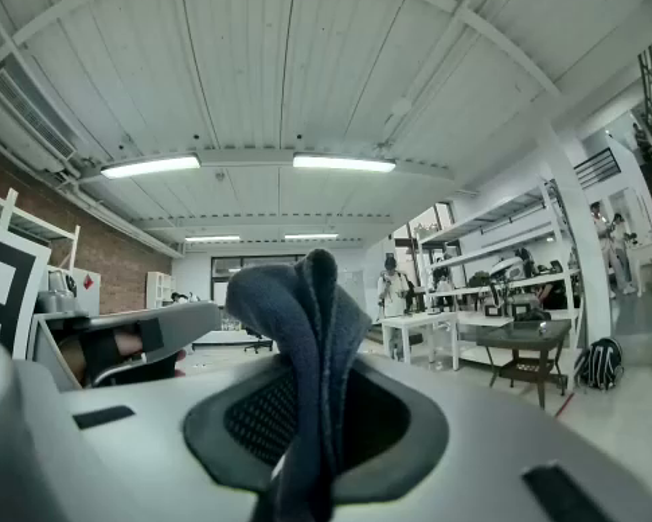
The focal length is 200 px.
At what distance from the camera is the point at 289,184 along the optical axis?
3.071 m

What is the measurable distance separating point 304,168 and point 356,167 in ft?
2.848

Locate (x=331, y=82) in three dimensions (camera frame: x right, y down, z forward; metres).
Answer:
(0.058, -1.575, 1.433)

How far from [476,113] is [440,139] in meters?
0.561

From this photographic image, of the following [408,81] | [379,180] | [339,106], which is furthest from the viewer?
[379,180]

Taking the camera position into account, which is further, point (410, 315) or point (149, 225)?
point (149, 225)

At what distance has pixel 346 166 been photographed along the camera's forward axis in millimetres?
2127

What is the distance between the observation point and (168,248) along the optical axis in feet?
14.040

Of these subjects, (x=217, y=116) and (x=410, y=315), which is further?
(x=410, y=315)

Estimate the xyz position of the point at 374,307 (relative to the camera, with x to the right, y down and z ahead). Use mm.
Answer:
(1451, 1392, 5930)

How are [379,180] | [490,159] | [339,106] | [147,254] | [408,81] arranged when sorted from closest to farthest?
[408,81]
[339,106]
[490,159]
[379,180]
[147,254]

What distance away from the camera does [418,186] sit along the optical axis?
3312 millimetres

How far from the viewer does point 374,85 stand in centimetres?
146.9

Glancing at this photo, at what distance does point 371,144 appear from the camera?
228.3cm

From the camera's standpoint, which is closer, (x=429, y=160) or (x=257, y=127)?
(x=257, y=127)

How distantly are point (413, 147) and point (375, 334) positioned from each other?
4.383 m

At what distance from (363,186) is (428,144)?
124.9 cm

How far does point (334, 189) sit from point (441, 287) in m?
2.325

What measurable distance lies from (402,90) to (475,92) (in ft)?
2.642

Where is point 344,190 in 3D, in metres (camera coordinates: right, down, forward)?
(0.331, -1.223, 3.382)

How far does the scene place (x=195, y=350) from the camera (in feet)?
14.566

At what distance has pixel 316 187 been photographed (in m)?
3.207

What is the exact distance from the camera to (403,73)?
1.323m
